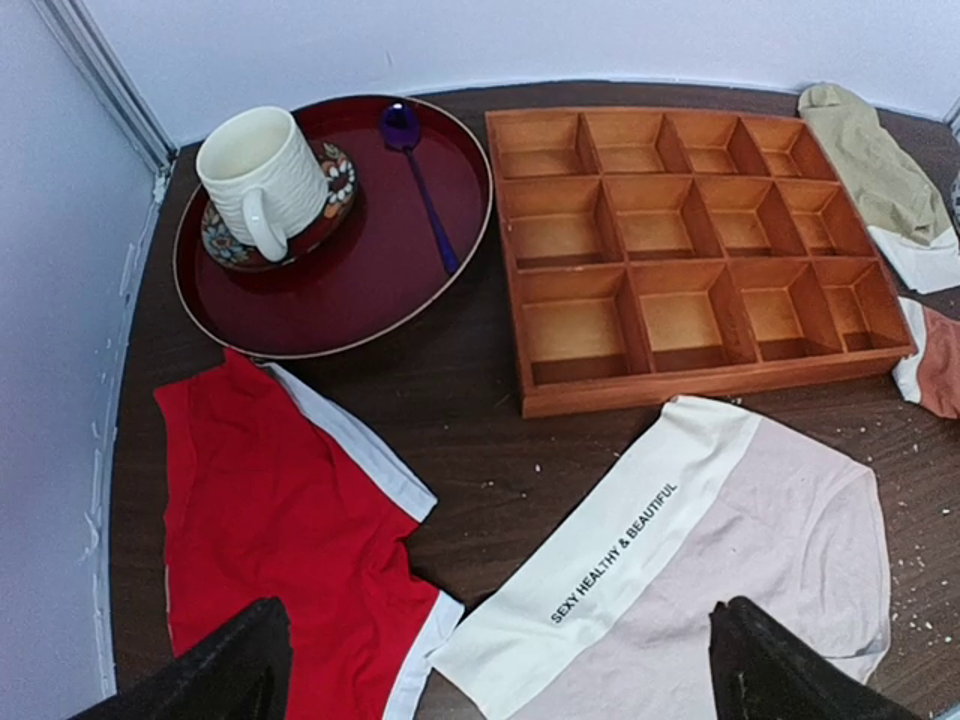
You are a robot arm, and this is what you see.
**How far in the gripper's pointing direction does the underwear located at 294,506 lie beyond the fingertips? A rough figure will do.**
199 mm.

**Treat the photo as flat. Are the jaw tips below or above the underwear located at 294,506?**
Below.

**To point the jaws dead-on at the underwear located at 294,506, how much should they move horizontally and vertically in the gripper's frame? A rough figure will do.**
Left: 148 mm, down: 139 mm.

